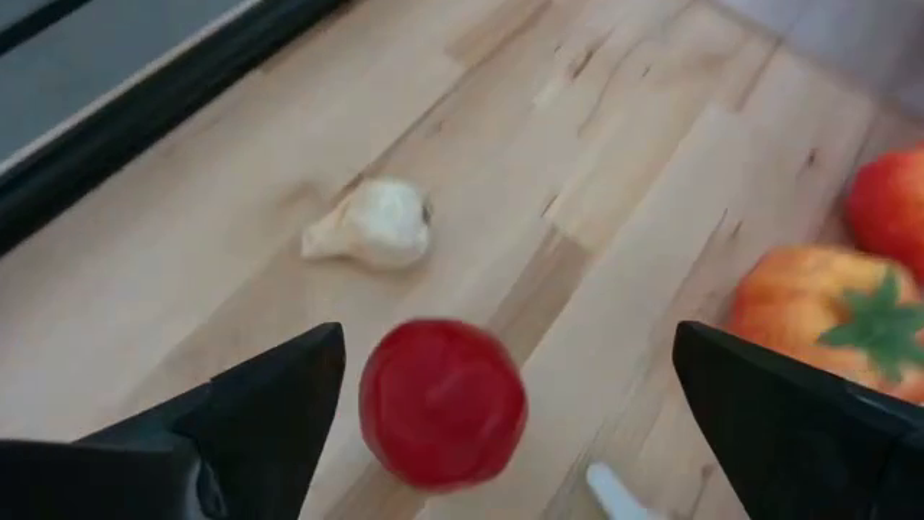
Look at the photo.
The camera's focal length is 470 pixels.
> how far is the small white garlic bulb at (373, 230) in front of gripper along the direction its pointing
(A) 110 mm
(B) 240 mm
(A)
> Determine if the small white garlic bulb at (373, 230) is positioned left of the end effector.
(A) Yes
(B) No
(A)
